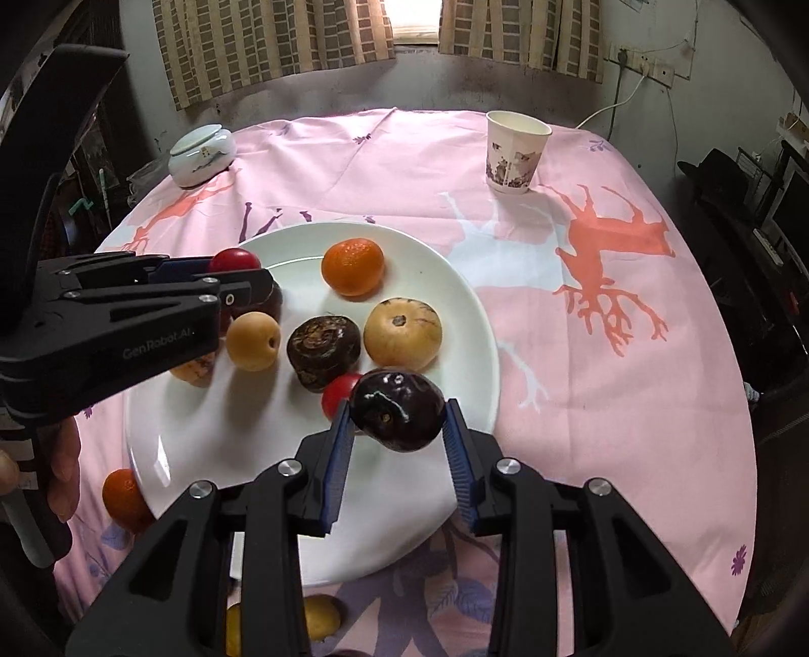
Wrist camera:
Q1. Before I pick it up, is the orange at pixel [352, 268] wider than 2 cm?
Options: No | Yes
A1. Yes

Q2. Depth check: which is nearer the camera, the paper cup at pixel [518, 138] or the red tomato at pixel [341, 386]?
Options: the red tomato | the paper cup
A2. the red tomato

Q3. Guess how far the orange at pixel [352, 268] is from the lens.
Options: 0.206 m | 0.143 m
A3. 0.206 m

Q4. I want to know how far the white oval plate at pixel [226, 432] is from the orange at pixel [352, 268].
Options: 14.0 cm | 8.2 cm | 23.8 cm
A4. 14.0 cm

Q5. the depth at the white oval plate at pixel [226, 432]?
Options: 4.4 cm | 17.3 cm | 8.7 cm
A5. 17.3 cm

